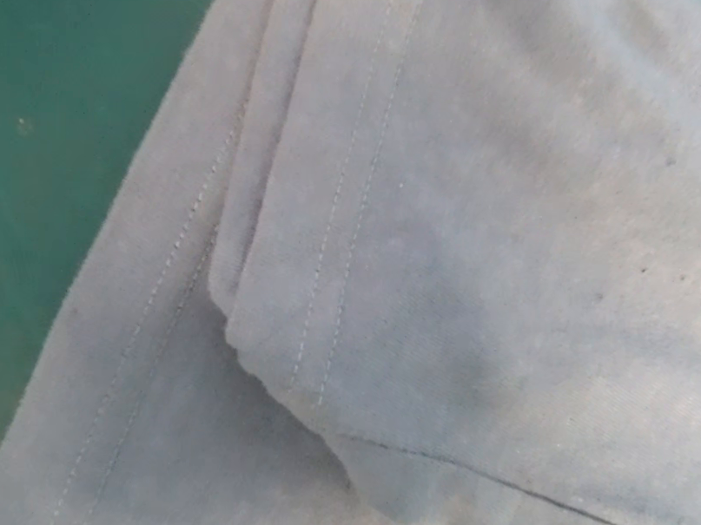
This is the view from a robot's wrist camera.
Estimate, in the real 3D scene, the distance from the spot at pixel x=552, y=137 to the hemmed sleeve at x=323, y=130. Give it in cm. 5.6
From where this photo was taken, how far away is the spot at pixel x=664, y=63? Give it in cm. 15.0
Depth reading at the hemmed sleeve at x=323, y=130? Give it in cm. 13.1
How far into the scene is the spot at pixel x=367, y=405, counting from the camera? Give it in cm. 13.1
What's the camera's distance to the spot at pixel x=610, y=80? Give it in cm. 14.6
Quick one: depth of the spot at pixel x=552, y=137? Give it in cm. 14.3
